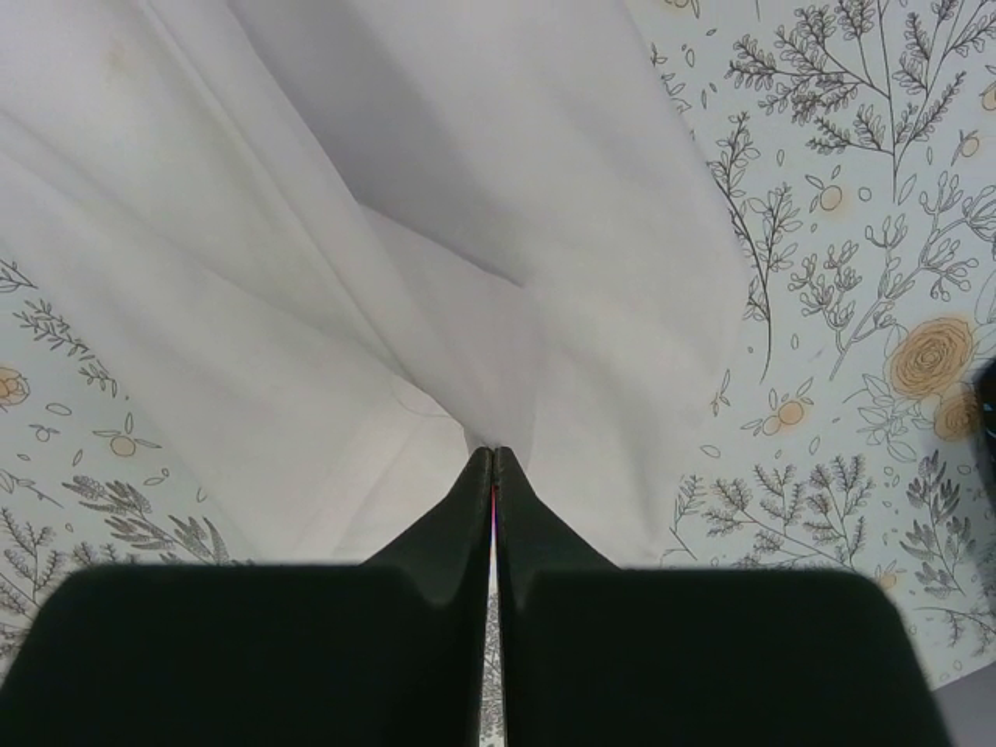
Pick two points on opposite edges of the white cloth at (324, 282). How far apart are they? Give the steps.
Actual size ≈ 25.2 cm
Edge pixels: (38, 282), (744, 282)
Apparent size = 744 - 38 = 706 px
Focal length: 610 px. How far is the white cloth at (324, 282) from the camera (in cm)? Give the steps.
Depth = focal length * actual size / apparent size = 610 * 25.2 / 706 = 21.8 cm
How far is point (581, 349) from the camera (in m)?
0.236
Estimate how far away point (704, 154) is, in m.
0.215
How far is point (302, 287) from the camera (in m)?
0.211
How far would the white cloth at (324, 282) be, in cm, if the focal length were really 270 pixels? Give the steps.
Depth = focal length * actual size / apparent size = 270 * 25.2 / 706 = 9.6 cm
